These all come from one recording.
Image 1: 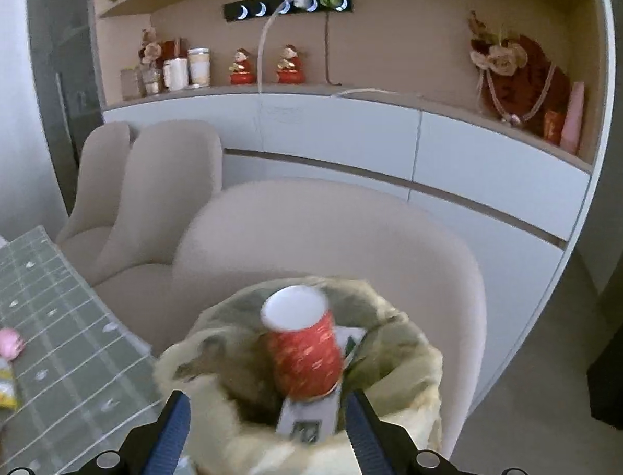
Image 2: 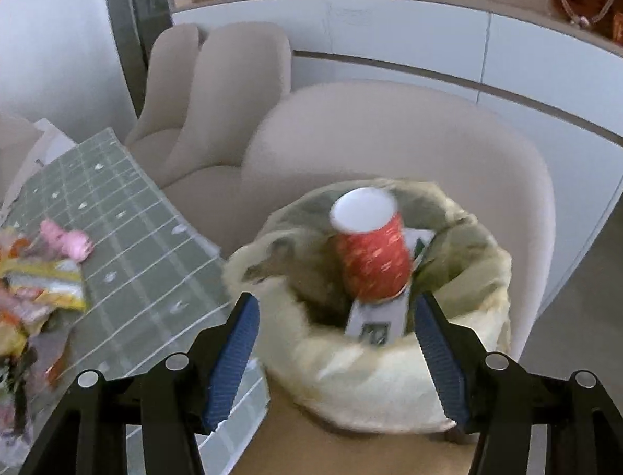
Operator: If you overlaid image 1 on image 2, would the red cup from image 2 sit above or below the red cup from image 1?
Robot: above
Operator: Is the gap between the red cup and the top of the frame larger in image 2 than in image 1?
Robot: no
